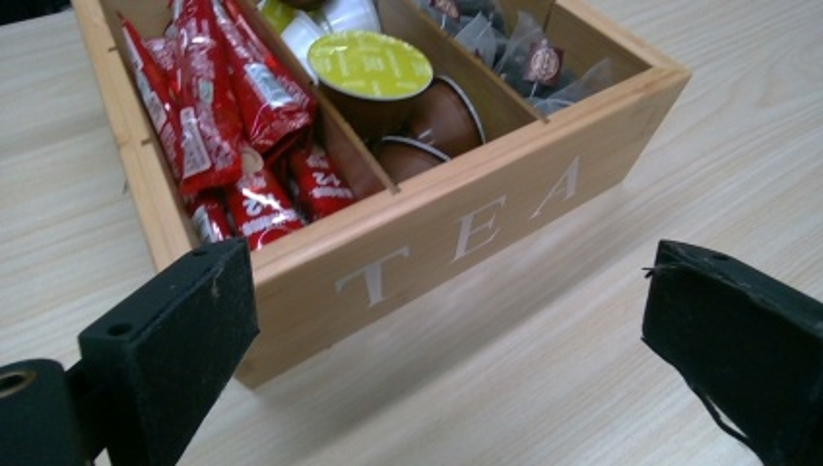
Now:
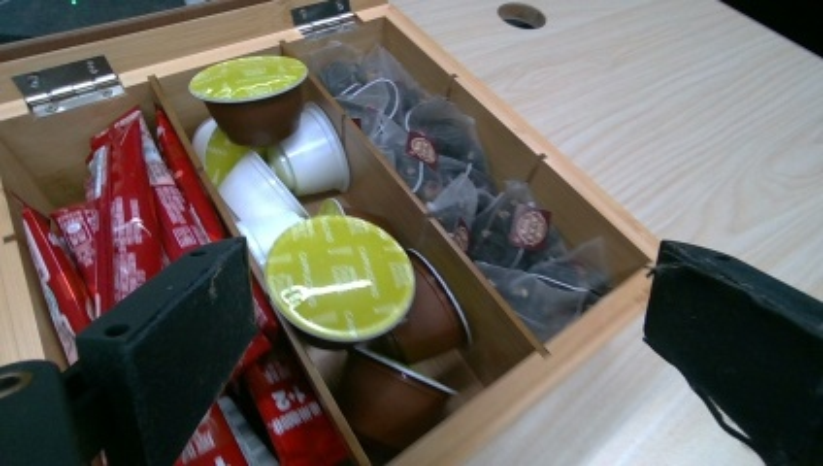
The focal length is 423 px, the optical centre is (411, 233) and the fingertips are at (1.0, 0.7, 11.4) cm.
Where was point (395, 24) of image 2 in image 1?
out of view
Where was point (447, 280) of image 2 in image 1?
[466, 98]
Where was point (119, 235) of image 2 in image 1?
[193, 43]
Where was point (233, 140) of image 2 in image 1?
[286, 4]
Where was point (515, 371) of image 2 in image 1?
[517, 131]
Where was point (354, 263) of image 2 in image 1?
[381, 58]
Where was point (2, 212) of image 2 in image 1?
[105, 31]
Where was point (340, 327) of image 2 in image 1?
[368, 90]
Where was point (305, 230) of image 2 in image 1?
[341, 37]
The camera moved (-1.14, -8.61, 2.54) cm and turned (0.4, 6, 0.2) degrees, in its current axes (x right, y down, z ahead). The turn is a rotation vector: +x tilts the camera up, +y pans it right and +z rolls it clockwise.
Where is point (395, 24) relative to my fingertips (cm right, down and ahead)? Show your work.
Same point in image 1: out of view, so can't triangulate
Estimated depth: about 25.9 cm
Right of the camera = (x - centre x) * depth / focal length = (395 - 411) * 25.9 / 423 = -1.0 cm
Down from the camera = (y - centre y) * depth / focal length = (24 - 233) * 25.9 / 423 = -12.8 cm
Offset = (right, down, depth) - fingertips = (-1.0, -12.8, 25.9) - (1.0, 0.7, 11.4) = (-2.0, -13.5, 14.5) cm
Between the fingers? no
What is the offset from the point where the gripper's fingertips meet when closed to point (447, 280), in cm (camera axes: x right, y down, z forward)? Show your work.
Same point in image 1: (466, 98)
Lens distortion: small
Without the rotation = (466, 98) rotated by (-0.4, -6, -0.2) degrees = (421, 102)
Disparity in y = 102 - 280 = -178 px
Pixels from centre = 102 - 233 = -131 px
Depth = (focal length * move down - pixels from centre * move ahead) / disparity = (423 * (-8.61) - (-131) * 2.54) / (-178) = (-3642.03 - (-332.74)) / (-178) = -3309.29 / (-178) = 18.6 cm
Right of the camera = (x - centre x) * depth / focal length = (447 - 411) * 18.6 / 423 = 1.6 cm
Down from the camera = (y - centre y) * depth / focal length = (280 - 233) * 18.6 / 423 = 2.1 cm
Offset = (right, down, depth) - fingertips = (1.6, 2.1, 18.6) - (1.0, 0.7, 11.4) = (0.6, 1.4, 7.2) cm
Between the fingers? no
